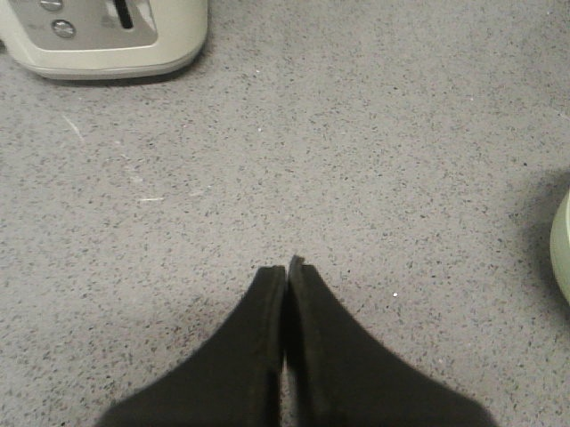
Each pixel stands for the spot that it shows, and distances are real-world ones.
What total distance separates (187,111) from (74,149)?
0.086m

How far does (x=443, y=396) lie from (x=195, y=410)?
3.5 centimetres

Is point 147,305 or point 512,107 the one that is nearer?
point 147,305

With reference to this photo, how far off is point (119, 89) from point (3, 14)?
90 mm

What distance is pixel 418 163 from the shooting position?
328 millimetres

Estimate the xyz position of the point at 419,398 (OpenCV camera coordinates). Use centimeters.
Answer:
(1.9, 2.9, 6.2)

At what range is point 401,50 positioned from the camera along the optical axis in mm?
387

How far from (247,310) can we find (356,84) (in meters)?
0.303

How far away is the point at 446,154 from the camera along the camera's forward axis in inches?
13.11

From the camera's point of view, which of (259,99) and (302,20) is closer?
(259,99)

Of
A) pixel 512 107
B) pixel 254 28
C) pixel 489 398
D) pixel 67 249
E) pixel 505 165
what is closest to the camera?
pixel 489 398

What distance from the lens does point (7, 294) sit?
10.43 inches

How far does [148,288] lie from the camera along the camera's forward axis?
27.1 cm

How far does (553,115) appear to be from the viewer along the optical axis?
1.176ft

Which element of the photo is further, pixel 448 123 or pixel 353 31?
pixel 353 31

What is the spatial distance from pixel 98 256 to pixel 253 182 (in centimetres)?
11.2

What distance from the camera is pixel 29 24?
0.284m

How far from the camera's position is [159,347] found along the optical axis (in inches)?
10.01

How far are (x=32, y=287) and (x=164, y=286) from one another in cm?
7.9

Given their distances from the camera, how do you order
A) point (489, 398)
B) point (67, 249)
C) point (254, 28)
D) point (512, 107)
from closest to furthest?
point (489, 398) < point (67, 249) < point (512, 107) < point (254, 28)

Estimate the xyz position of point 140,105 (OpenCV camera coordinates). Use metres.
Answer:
(-0.113, -0.069, 0.342)

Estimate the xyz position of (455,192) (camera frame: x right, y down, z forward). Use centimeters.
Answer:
(12.3, -0.1, 31.7)

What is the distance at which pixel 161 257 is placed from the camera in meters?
0.281
